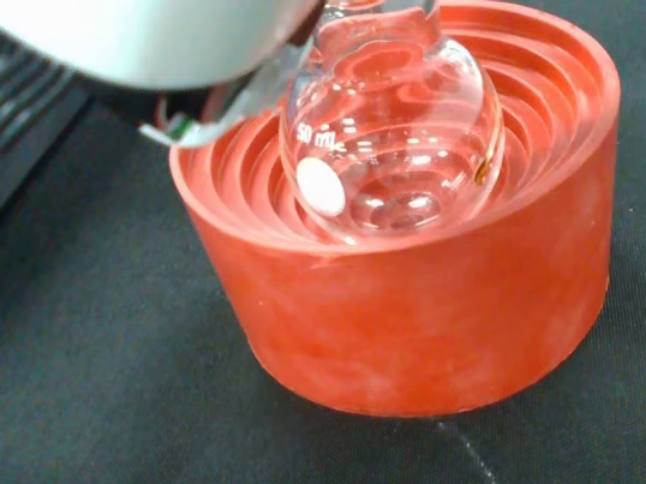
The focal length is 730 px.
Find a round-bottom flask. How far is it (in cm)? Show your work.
Position in the image: (393, 126)
Edge pixels: (279, 126), (501, 113)
Apparent size = sqrt((501 - 279)^2 + (126 - 113)^2) = 222 px
True size: about 4.7 cm
Depth = focal length * true size / apparent size = 730 * 4.7 / 222 = 15.5 cm
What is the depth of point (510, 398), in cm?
15.6
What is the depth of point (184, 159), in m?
0.157
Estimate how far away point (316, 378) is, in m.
0.156
